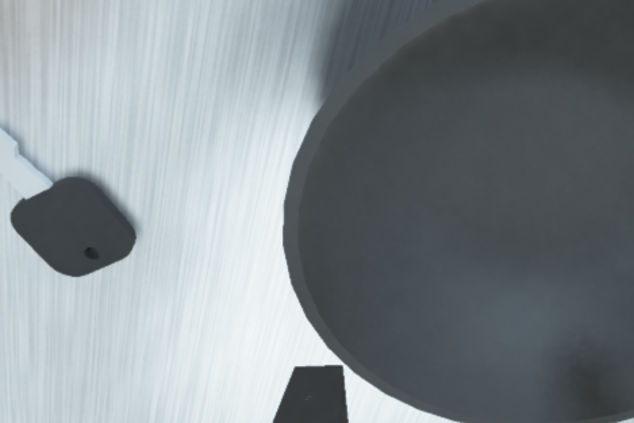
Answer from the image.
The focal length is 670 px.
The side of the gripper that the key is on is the left.
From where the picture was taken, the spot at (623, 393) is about 16.0cm away.
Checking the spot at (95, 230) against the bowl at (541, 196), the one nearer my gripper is the bowl.
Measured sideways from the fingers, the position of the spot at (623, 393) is 3.1cm to the right.
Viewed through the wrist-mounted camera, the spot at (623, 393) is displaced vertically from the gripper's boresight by 4.4cm down.
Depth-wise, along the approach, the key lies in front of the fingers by 6.6cm.
